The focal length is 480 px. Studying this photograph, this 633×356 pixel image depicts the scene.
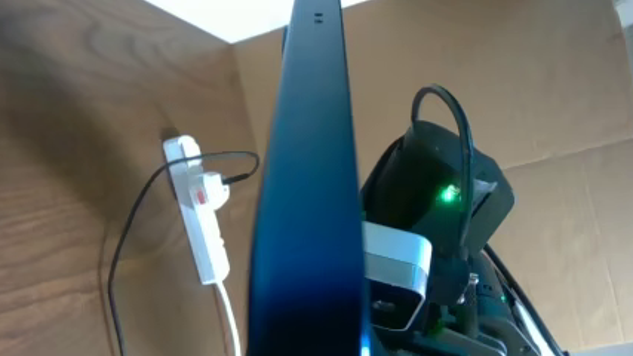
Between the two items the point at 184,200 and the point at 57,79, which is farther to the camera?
the point at 184,200

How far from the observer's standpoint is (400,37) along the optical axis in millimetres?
964

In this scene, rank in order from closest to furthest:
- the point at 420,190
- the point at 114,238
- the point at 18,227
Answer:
the point at 420,190
the point at 18,227
the point at 114,238

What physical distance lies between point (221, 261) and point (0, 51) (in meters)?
0.383

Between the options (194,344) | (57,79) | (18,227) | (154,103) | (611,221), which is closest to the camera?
(18,227)

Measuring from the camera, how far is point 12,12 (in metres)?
0.428

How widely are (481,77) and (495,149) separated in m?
0.143

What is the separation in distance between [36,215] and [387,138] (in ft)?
2.318

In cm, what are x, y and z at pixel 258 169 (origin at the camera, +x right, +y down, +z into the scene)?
(-12.5, -1.8, 104.7)

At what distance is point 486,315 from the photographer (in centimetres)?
28.2

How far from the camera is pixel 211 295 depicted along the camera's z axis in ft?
2.233

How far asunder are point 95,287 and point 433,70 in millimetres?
740

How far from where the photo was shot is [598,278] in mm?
938

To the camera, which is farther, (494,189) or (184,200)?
(184,200)

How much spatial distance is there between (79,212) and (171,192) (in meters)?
0.189

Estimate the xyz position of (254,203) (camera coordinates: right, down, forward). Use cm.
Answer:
(-12.4, 5.1, 96.6)

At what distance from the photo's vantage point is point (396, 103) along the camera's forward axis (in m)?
0.977

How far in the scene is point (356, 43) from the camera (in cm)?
98.5

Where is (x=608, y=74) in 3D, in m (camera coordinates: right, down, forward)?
(0.551, -0.195, 0.894)

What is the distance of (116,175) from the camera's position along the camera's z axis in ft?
1.731

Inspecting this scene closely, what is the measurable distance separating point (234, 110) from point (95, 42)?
44.4 cm

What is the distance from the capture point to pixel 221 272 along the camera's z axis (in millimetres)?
678
